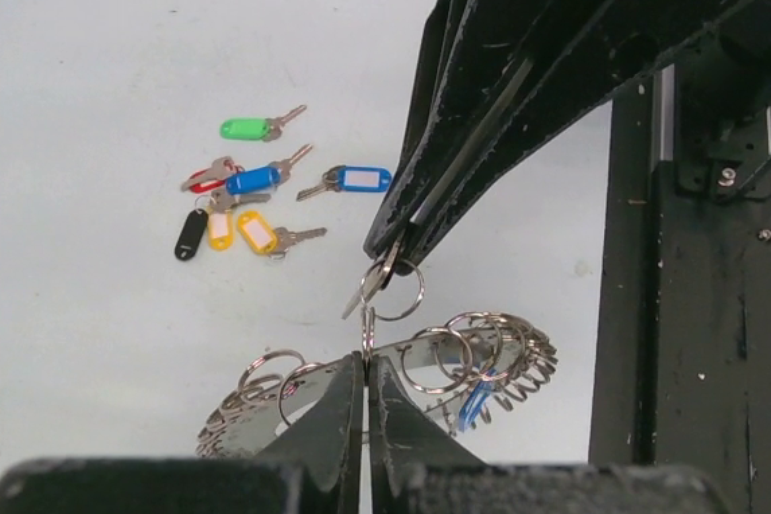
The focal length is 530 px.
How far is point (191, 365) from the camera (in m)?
0.41
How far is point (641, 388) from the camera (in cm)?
38.1
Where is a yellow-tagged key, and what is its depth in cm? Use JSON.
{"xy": [254, 229], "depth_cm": 45.1}
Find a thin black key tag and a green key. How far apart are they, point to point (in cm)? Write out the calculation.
Thin black key tag: pixel (193, 233), depth ~ 45.3 cm
Green key: pixel (237, 128), depth ~ 49.5 cm
Difference across the image ~ 10.8 cm
Depth difference = 49.5 - 45.3 = 4.2 cm
Straight-line distance = sqrt(difference across the image**2 + depth difference**2) = sqrt(10.8**2 + 4.2**2) = 11.6 cm
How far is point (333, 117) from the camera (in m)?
0.49
